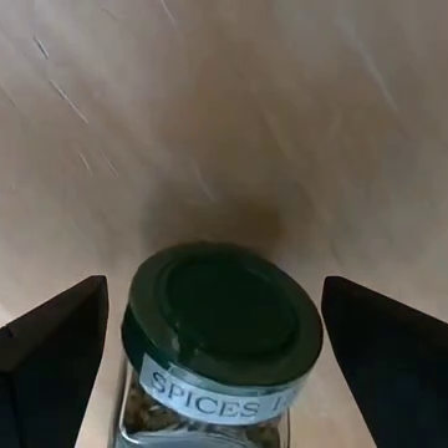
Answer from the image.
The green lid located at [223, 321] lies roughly 1.1 in from the fingertips.
